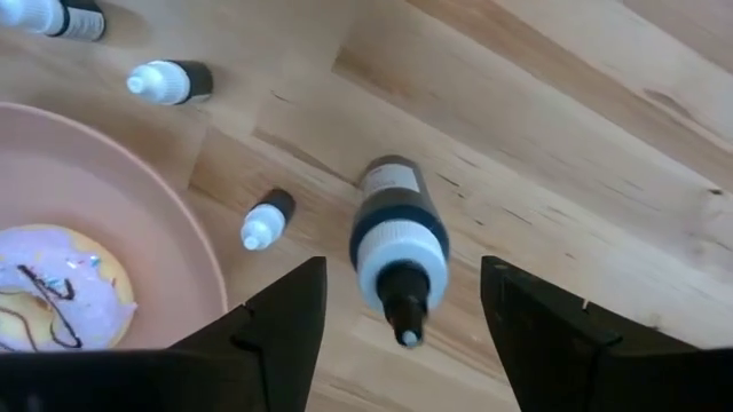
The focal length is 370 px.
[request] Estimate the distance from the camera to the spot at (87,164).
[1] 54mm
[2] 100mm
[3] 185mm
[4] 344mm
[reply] [3] 185mm
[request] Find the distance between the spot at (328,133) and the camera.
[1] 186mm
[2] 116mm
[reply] [1] 186mm
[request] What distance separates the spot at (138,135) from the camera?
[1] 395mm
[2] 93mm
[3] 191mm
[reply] [3] 191mm
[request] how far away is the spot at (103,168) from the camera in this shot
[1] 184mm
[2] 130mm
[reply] [1] 184mm
